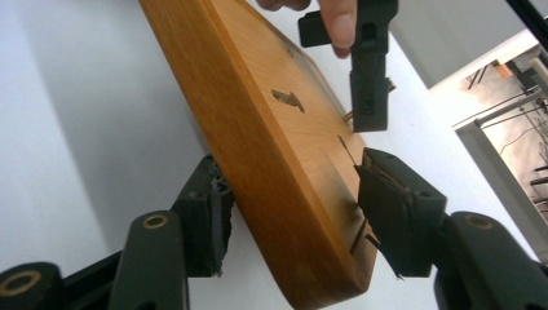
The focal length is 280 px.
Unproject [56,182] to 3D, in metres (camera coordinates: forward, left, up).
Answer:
(0.115, 0.090, -0.012)

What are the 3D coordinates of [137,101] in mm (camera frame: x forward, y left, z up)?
(152, 74, 29)

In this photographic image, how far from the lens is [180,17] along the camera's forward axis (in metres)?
0.08

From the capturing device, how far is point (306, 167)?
0.08 metres

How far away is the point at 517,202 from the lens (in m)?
1.61

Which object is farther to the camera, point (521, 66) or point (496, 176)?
point (521, 66)

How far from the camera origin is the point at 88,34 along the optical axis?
152 mm

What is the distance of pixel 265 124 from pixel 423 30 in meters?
1.82

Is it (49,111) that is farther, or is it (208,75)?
(49,111)

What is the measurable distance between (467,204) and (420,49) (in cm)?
153.4

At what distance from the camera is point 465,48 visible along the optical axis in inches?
56.53

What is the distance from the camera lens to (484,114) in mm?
1608

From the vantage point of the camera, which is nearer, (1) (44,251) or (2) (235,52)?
(2) (235,52)

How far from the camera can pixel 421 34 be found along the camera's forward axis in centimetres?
155.3

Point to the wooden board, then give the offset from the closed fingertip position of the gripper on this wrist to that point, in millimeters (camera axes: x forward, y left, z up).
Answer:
(272, 141), offset (-40, 9, 10)

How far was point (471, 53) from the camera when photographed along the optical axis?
1429 mm

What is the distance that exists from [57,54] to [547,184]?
13.941 ft

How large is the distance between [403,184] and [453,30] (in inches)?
69.51
